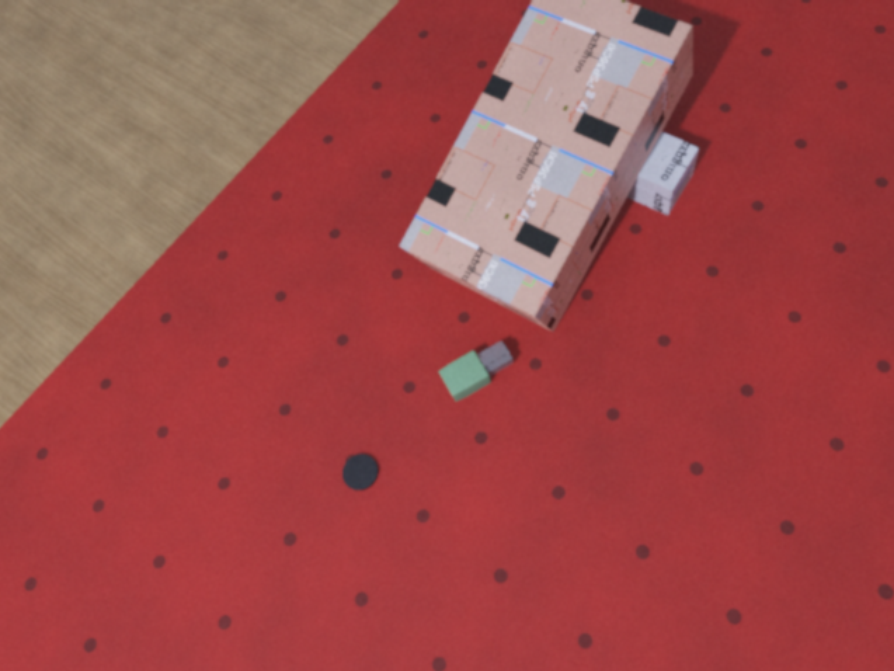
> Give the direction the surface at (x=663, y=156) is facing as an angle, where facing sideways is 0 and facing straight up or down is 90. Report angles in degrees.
90
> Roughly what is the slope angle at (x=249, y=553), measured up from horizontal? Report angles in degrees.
0
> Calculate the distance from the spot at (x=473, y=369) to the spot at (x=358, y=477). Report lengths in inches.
3.1
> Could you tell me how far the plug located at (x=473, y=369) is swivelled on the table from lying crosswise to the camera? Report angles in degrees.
28
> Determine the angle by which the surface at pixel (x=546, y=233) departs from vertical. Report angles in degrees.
75
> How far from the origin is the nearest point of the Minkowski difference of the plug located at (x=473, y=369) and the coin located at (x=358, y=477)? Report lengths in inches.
2.0
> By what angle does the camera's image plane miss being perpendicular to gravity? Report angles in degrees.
24
